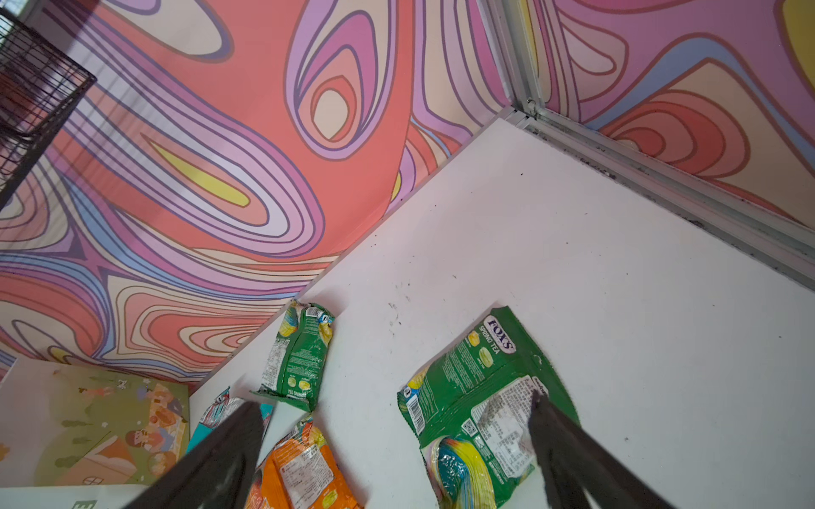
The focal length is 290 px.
Which way is the orange packet located at (298, 479) from the hand, and how far along each of the hand's axes in millimetres? Use signs: + is right and up and forward.
(-115, -290, 129)
The green packet located at (465, 401) sideways from the fingers: how far in millimetres? Positive means right.
68
How far must the jaws travel forward to reach the level of the green packet located at (465, 401) in millimetres?
126
